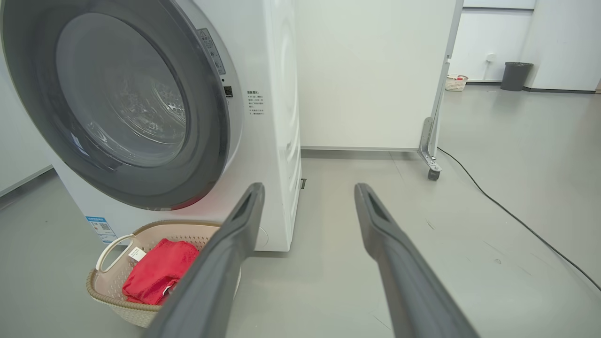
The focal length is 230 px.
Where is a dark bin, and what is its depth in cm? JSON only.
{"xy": [515, 76], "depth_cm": 262.8}
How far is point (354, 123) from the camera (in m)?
1.030
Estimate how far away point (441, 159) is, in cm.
113.2
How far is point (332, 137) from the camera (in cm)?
107.5
